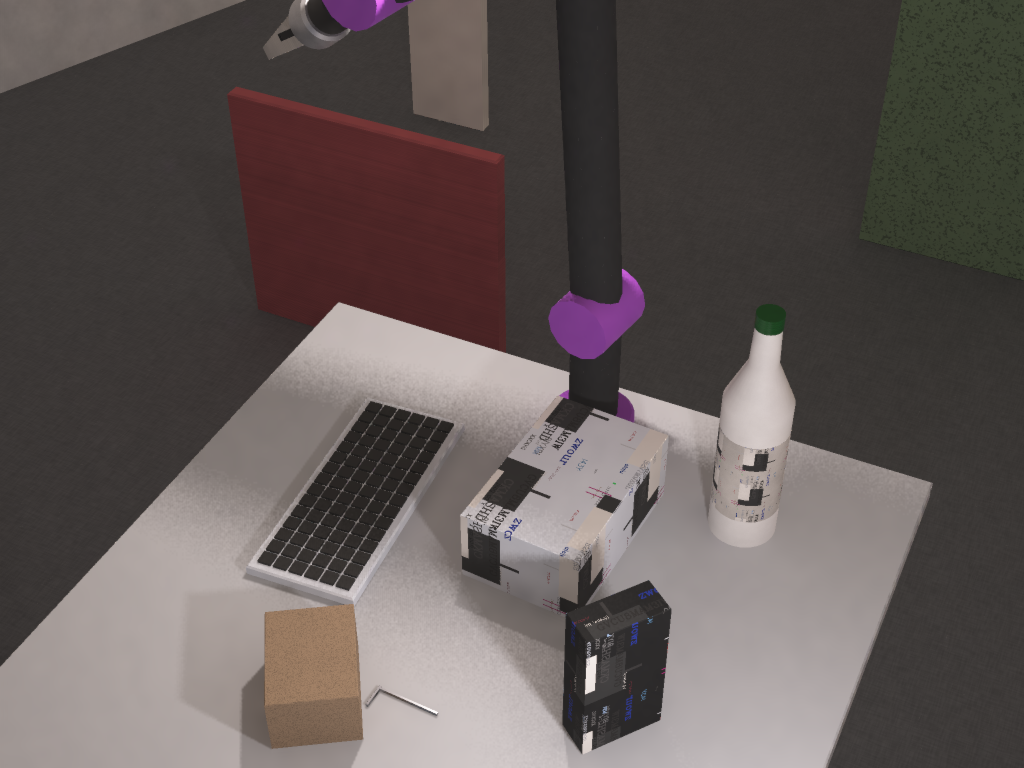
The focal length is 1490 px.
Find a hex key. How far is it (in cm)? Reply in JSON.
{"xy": [400, 698], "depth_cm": 149.5}
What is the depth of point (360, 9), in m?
1.488
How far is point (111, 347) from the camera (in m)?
3.329
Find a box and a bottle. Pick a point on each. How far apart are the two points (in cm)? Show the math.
Box: at (312, 676), depth: about 143.4 cm
Bottle: at (753, 440), depth: about 154.9 cm
Offset in the image plane: about 49.7 cm
Depth offset = 154.9 - 143.4 = 11.5 cm
Distance = sqrt(offset in the image plane^2 + depth offset^2) = sqrt(49.7^2 + 11.5^2) = 51.0 cm
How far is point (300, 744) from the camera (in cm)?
145.4
